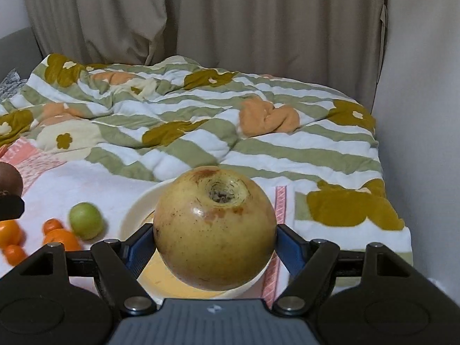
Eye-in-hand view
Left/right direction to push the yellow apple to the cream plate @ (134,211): left.
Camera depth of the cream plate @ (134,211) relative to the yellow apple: farther.
